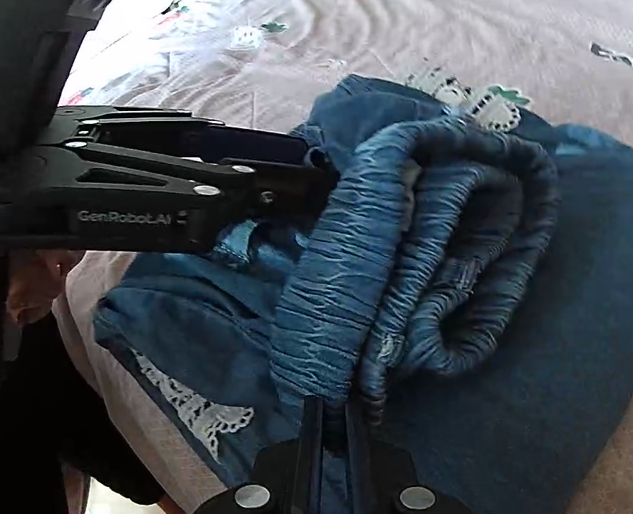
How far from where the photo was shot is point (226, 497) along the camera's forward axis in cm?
7.2

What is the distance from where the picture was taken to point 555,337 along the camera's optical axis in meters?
0.13

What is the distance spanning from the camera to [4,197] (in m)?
0.10

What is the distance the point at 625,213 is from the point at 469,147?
7.6 cm

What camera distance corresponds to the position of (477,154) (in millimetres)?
127

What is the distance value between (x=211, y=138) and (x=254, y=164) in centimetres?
6.5

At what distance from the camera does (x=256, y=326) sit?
15.5 cm

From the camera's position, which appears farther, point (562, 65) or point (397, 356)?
point (562, 65)

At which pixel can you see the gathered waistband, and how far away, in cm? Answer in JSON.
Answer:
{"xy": [408, 233], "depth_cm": 12.1}

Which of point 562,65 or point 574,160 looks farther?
point 562,65

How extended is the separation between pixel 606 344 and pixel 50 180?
174 mm

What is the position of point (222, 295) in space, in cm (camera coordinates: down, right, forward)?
(1.4, -3.6, 16.3)

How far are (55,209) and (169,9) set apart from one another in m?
1.59

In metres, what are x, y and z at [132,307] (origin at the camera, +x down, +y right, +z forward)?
(0.020, -0.078, 0.172)

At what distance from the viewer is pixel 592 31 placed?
0.28 metres

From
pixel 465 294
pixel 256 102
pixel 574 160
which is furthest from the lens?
pixel 256 102

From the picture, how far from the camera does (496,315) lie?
0.422 ft

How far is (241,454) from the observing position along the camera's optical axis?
0.456 ft
